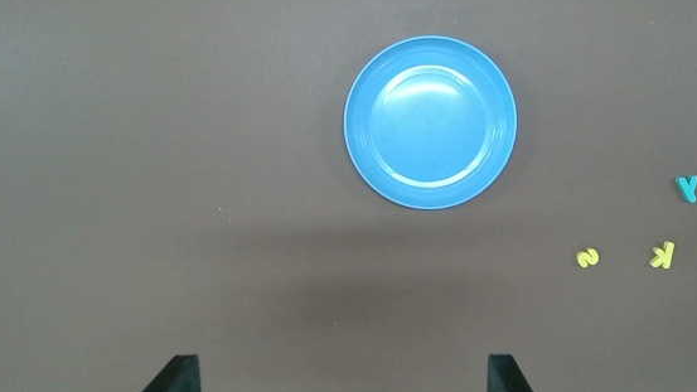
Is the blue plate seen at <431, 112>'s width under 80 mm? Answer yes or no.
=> no
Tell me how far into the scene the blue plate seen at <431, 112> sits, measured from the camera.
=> Maybe 572 mm.
